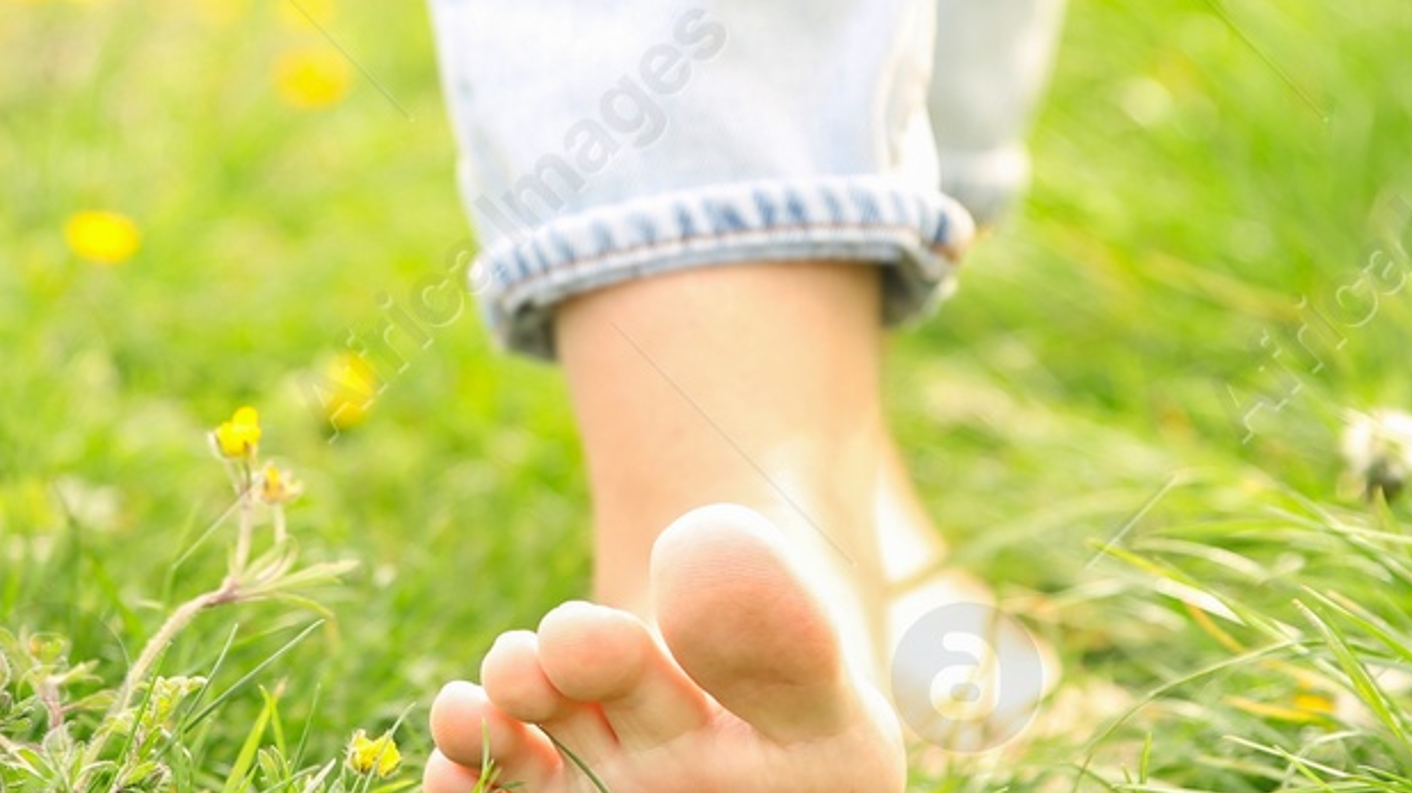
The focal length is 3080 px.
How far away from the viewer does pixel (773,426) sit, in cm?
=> Its depth is about 95.8 centimetres.
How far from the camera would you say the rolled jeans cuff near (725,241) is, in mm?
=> Maybe 953 millimetres.
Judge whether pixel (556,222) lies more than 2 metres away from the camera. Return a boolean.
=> False
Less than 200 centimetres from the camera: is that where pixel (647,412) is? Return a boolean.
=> True
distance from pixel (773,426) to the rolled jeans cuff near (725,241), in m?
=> About 0.060 metres apart.
